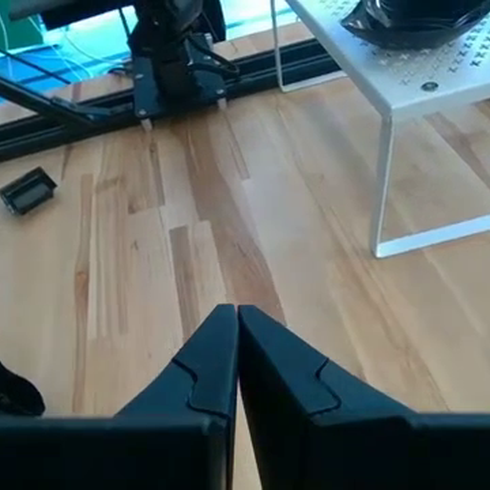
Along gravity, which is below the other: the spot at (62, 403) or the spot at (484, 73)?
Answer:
The spot at (62, 403)
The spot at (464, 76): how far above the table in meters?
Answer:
0.154 meters
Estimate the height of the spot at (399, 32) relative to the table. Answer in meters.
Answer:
0.172 meters
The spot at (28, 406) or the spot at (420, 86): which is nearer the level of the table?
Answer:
The spot at (28, 406)
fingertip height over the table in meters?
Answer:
0.232 meters
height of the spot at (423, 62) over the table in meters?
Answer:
0.154 meters
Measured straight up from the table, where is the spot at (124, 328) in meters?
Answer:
0.000 meters
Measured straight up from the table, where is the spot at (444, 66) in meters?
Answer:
0.154 meters
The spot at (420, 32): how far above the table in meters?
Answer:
0.172 meters
